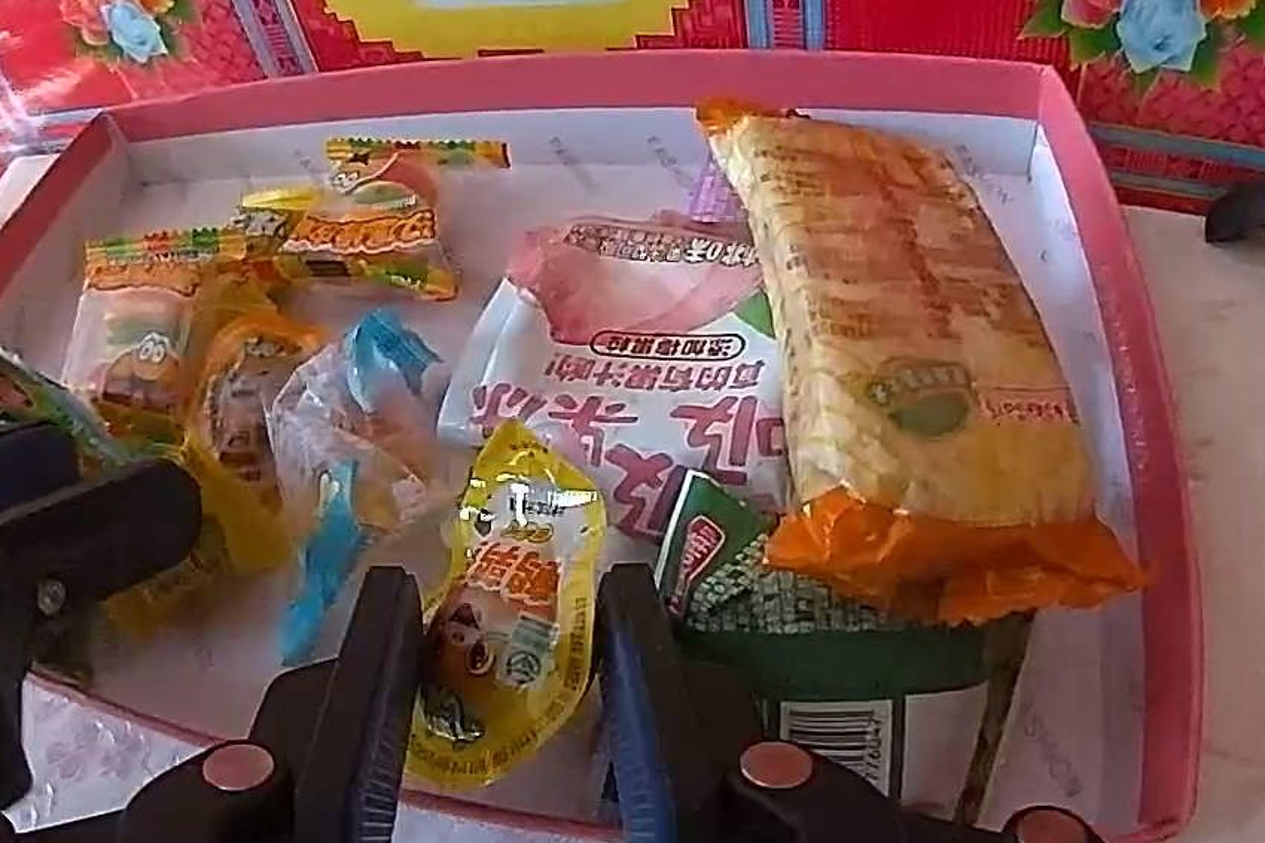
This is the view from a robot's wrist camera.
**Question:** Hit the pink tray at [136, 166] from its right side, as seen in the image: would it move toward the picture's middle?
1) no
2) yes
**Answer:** 1

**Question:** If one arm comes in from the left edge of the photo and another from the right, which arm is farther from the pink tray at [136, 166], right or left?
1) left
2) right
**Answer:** 2

